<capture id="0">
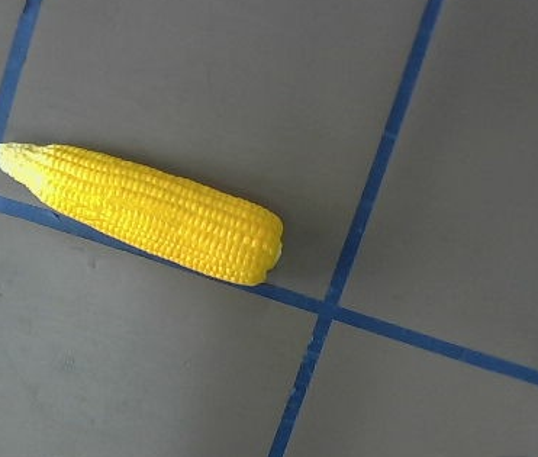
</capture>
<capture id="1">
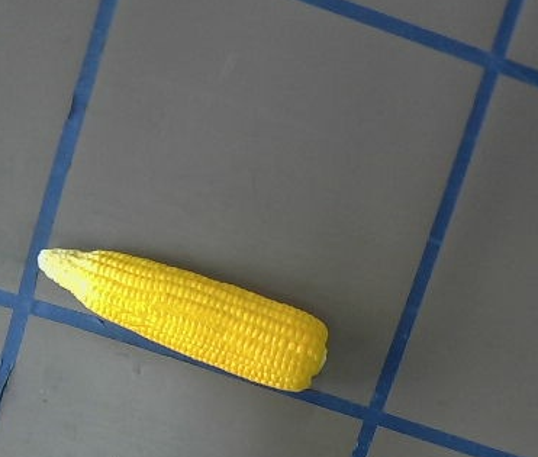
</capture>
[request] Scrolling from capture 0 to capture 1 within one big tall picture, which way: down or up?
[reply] up
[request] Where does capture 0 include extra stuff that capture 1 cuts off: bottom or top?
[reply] bottom
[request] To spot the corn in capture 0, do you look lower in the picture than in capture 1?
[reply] no
